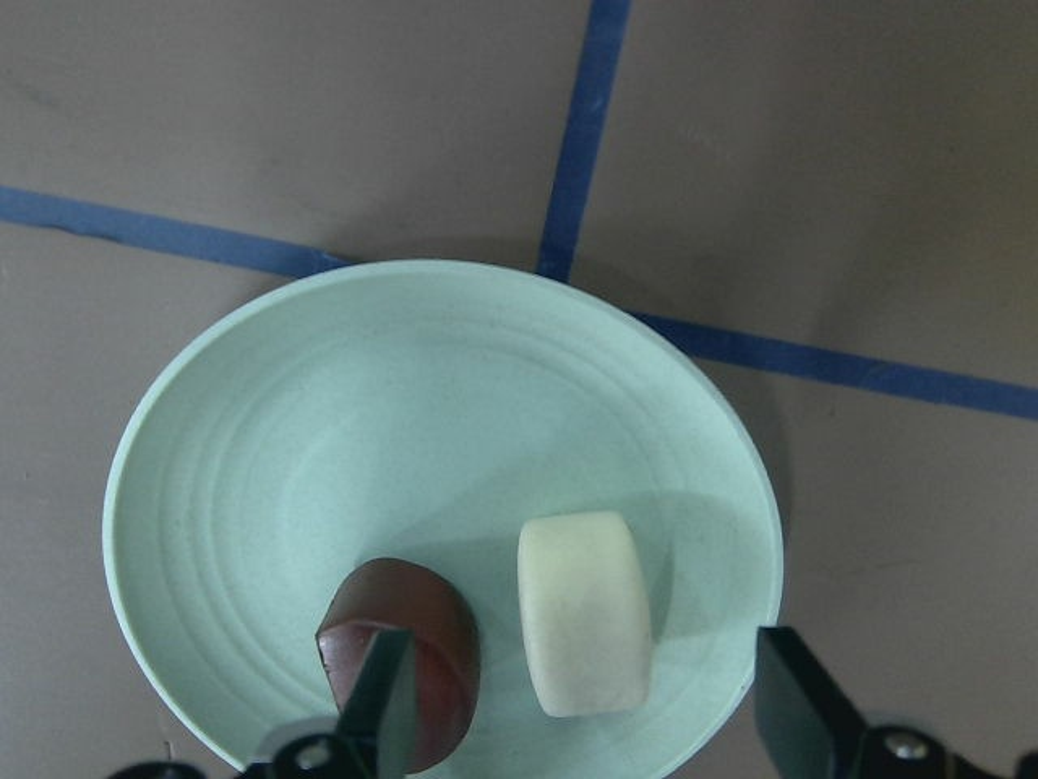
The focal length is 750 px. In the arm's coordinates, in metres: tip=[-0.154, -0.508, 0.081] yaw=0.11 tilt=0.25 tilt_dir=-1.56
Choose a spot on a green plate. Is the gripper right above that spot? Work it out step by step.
Green plate: at (409, 406)
Going straight down, the gripper lands at: (569, 489)
Error right in the picture ~ -0.048 m
Error up in the picture ~ 0.028 m
Picture right, in the arm's axes = (cos(yaw), sin(yaw)) = (cos(0.11), sin(0.11)) = (0.994, 0.110)
Picture up, in the arm's axes = (-sin(yaw), cos(yaw)) = (-0.110, 0.994)
Move = error right * picture right + error up * picture up = -0.048 * (0.994, 0.110) + 0.028 * (-0.110, 0.994) = (-0.051, 0.023) m
Goal = tip + move = (-0.154, -0.508) + (-0.051, 0.023) = (-0.205, -0.485) m
Distance to move = sqrt((-0.051)**2 + 0.023**2) = 0.056 m
Lined up (within 0.02 m)? 0.056 >= 0.02, so no
